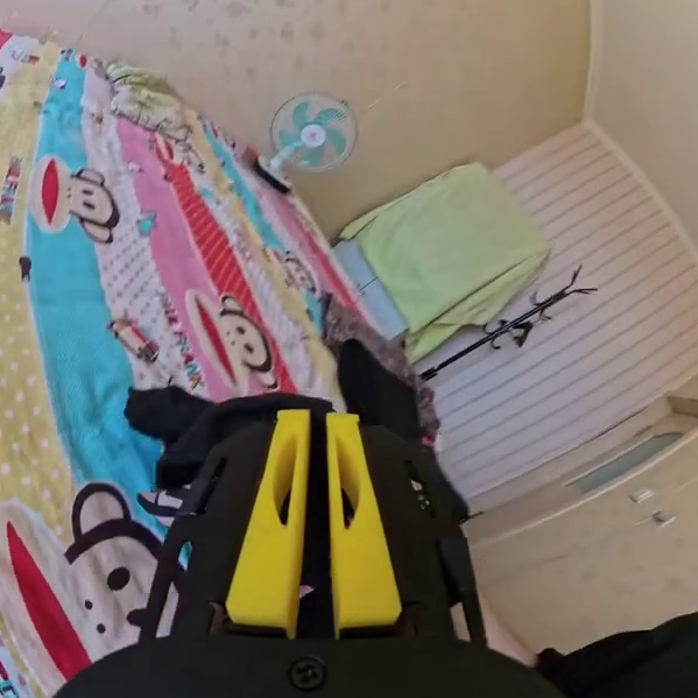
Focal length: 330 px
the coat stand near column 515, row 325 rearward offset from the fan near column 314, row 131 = 0.92 meters
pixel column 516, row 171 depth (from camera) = 2.34 meters
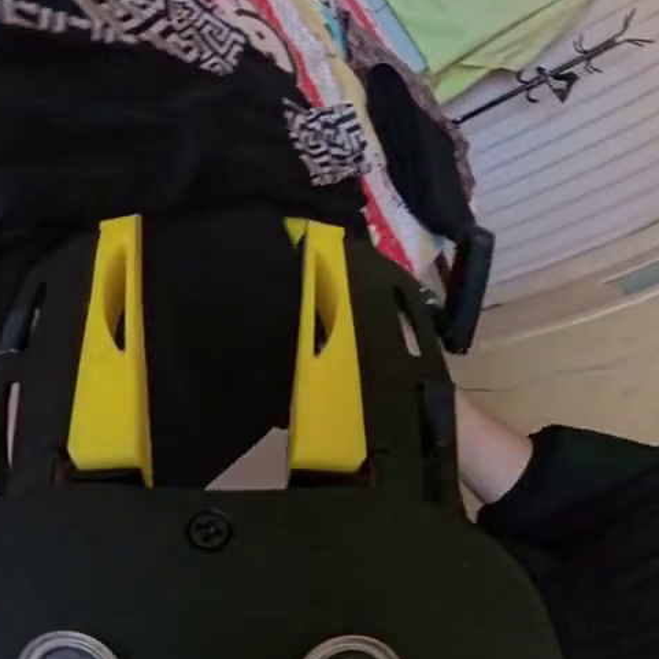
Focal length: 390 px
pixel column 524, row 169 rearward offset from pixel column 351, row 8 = 1.34 meters
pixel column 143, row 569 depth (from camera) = 0.05 meters
